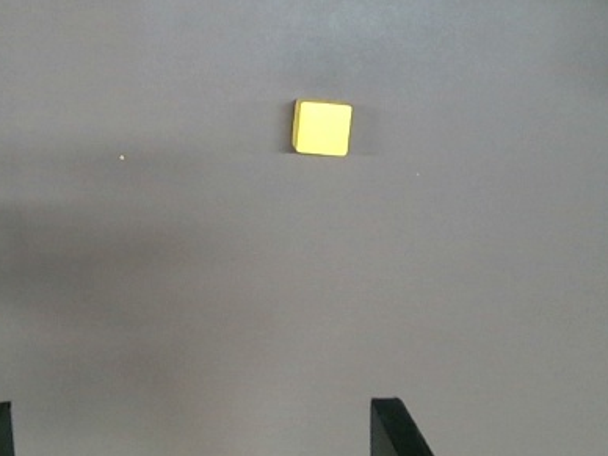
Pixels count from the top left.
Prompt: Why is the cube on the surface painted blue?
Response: The cube isn't blue; it's yellow.

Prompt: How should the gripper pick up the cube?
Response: Grasp it gently by two opposite sides.

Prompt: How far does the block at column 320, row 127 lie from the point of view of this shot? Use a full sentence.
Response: In this image, the depth of the block at column 320, row 127 is roughly 23.3 inches.

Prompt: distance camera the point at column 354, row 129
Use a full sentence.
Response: The depth of the point at column 354, row 129 is 25.2 inches.

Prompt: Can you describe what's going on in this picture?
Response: The camera looks down on a plain grey surface with a single yellow cube sitting on it toward the top. A few tiny pale specks are scattered on the surface, and dark tips that look like gripper fingers poke in at the bottom edge.

